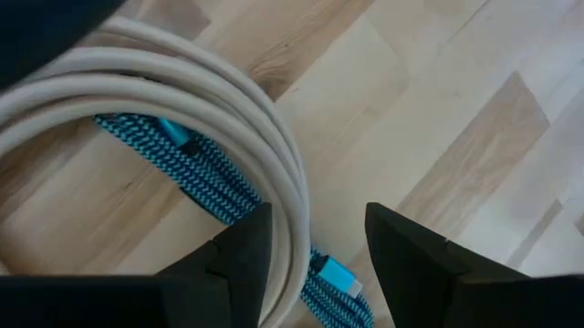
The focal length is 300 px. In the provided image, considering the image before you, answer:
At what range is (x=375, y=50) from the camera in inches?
5.88

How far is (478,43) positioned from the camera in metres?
0.166

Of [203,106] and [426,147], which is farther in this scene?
[426,147]

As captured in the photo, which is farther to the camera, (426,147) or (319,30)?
(426,147)

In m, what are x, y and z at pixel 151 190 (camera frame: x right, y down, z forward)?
(-0.062, 0.010, 0.127)

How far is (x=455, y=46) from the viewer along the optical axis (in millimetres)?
162

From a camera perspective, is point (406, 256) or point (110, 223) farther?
point (110, 223)

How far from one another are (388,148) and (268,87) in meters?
0.071

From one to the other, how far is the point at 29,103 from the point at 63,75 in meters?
0.014

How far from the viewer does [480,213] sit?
7.12 inches

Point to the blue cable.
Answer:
(196, 178)

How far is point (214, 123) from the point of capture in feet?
0.359

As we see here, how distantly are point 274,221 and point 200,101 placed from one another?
5.6 cm

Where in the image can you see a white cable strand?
[228, 100]

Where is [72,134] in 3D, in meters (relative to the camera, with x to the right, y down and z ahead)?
(-0.088, -0.013, 0.117)

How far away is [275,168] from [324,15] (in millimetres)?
80

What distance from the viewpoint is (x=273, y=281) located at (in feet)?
0.421

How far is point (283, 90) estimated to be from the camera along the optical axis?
0.139 metres

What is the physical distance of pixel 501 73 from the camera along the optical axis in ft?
0.565
